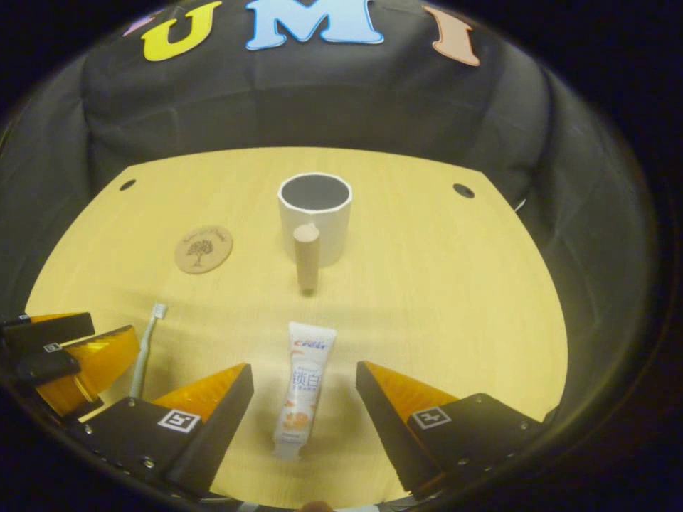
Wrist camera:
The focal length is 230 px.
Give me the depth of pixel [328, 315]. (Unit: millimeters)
Approximately 241 millimeters.

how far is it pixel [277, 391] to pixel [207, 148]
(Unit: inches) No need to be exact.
Around 29 inches, point to point.

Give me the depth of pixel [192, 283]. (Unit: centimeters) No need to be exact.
Depth: 24 centimeters.

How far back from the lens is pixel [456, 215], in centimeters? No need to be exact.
About 39 centimeters from the camera.

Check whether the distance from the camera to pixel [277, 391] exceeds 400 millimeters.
No

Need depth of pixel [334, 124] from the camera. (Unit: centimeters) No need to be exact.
53 centimeters, roughly.

